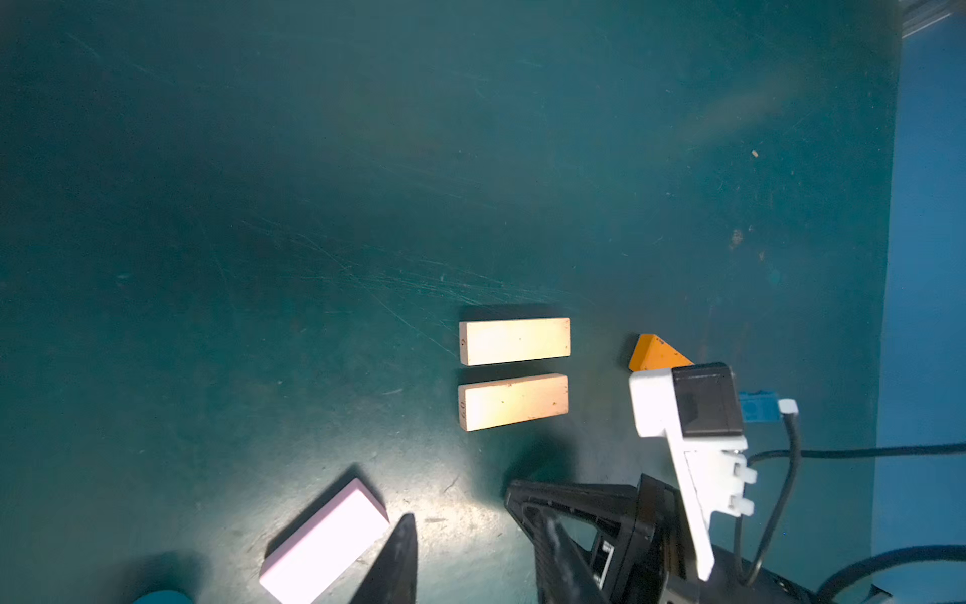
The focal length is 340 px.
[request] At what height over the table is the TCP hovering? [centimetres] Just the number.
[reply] 11.8
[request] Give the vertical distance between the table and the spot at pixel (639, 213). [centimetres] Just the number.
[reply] 0.0
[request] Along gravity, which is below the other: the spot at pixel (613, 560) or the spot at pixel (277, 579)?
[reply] spot at pixel (277, 579)
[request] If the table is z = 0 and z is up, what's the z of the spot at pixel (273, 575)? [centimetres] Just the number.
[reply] 1.6
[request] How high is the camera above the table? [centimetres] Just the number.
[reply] 20.4
